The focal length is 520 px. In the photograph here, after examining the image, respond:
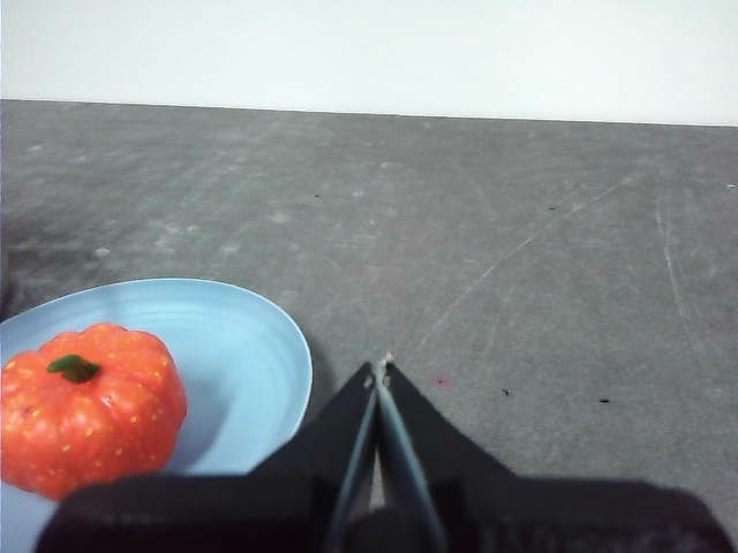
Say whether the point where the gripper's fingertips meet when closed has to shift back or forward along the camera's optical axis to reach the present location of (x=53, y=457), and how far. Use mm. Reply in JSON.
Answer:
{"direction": "forward", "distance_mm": 68}

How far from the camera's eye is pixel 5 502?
0.746 feet

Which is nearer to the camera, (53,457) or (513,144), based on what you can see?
(53,457)

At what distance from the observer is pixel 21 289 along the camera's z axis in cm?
37.3

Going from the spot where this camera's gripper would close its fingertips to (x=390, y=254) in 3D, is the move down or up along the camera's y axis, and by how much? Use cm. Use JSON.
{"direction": "up", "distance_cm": 4.3}

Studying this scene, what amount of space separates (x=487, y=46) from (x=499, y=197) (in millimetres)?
280

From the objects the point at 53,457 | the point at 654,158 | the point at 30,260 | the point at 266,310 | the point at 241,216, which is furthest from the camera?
the point at 654,158

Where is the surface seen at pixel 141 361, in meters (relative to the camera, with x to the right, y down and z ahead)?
(-0.105, 0.038, 0.232)

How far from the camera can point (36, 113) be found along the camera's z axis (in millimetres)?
743

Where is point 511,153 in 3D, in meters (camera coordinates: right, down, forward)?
(0.155, -0.142, 0.608)

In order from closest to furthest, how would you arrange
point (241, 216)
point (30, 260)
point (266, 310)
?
point (266, 310) < point (30, 260) < point (241, 216)

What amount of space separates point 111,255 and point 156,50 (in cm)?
45.8

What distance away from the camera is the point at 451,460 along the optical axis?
0.08m

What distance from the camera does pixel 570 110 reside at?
0.70m

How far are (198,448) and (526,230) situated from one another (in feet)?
1.03

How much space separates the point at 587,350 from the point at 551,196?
0.23 metres

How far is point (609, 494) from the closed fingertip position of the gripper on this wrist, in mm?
82

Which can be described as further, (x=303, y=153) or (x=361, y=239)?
(x=303, y=153)

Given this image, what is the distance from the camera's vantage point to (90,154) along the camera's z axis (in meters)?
0.60

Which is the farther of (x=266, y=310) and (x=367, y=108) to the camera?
(x=367, y=108)

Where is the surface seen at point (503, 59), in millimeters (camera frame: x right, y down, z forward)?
(163, -282, 682)

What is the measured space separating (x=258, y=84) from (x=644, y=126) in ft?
1.74

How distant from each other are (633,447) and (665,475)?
1.8 centimetres

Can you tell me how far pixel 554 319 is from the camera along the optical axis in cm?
34.6

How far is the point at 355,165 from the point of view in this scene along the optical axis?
0.58 metres

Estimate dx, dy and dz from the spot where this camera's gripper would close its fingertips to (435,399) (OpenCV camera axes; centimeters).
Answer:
(3.2, 4.3, 15.5)

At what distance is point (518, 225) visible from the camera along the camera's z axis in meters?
0.46
